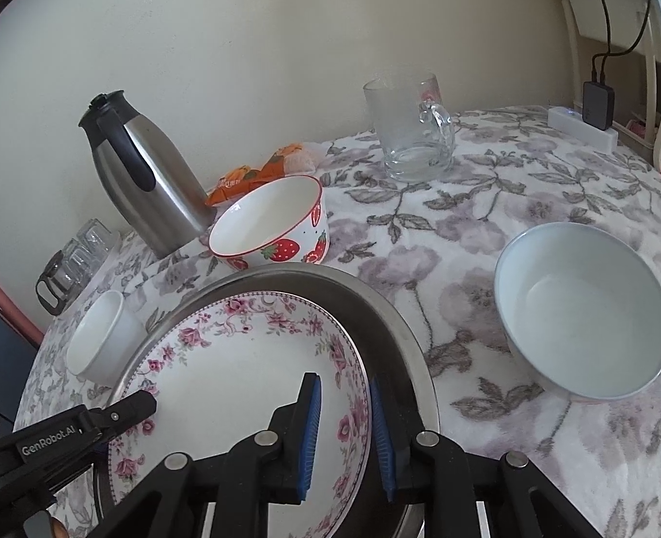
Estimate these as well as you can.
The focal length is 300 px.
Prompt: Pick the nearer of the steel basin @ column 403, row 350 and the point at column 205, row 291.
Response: The steel basin @ column 403, row 350.

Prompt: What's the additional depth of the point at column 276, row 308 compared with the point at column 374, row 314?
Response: 0.044m.

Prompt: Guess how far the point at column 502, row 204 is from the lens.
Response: 0.246m.

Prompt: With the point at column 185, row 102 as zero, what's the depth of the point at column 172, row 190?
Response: -0.089m.

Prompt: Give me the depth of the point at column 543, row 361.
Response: 0.127m.

